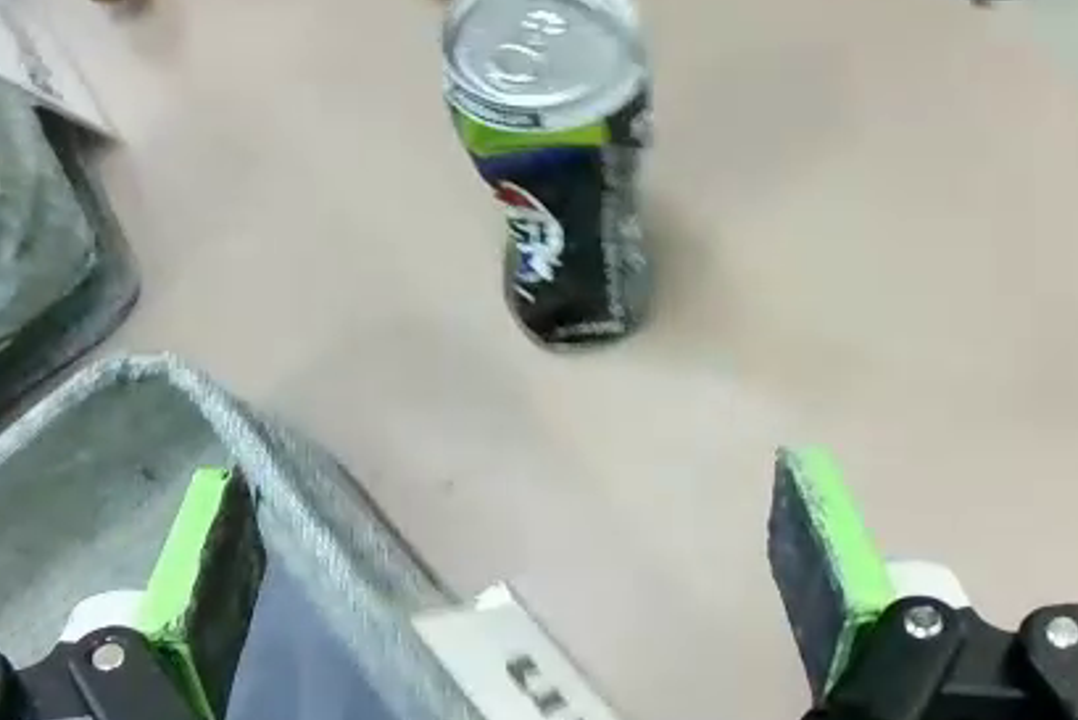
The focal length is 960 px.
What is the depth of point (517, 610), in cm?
29.8
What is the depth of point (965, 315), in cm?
32.0
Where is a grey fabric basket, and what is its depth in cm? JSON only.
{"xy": [54, 520], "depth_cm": 30.4}
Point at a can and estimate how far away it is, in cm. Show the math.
Pixel: (546, 64)
Opposite edges: (473, 157), (644, 147)
Apparent size = √((644 - 473)² + (157 - 147)²) = 171 px
True size ≈ 4.7 cm
Distance from the camera = focal length · true size / apparent size = 960 · 4.7 / 171 = 26.4 cm
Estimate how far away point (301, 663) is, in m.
0.29
